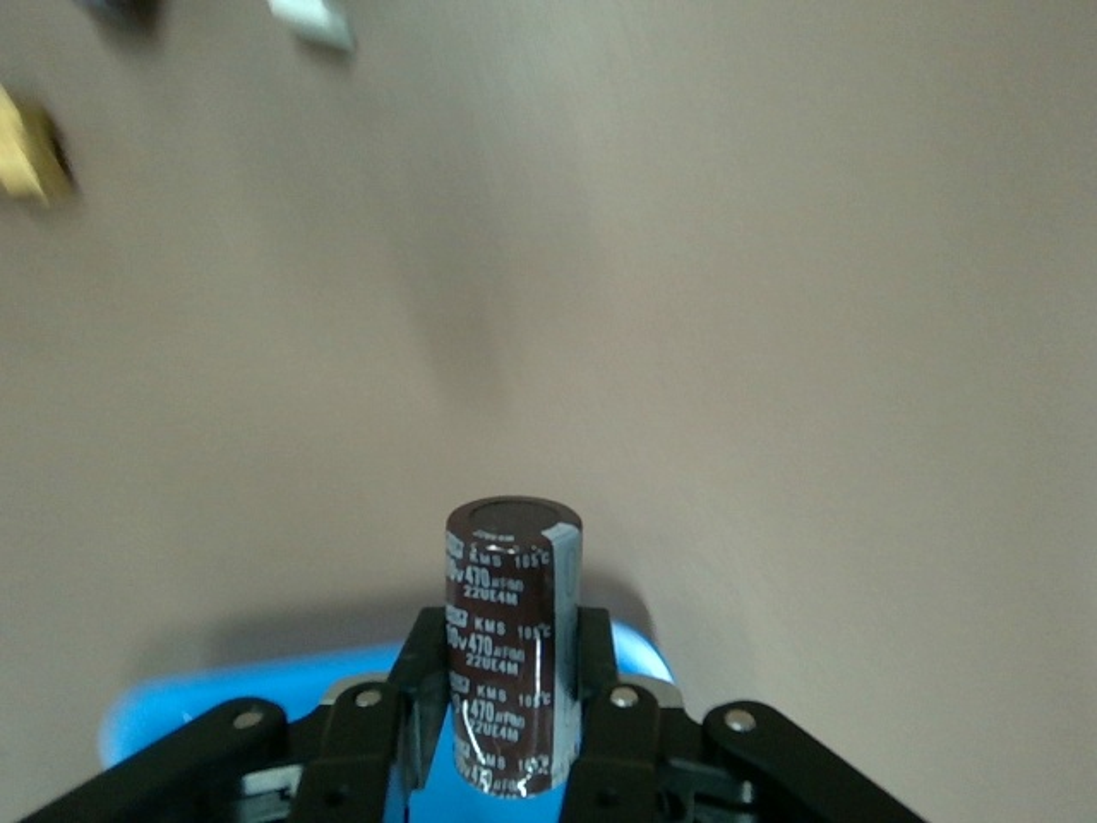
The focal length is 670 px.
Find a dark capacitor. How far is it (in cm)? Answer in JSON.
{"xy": [508, 642], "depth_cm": 13.6}
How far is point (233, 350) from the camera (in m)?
0.303
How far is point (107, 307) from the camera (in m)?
0.301
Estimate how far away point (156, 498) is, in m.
0.315
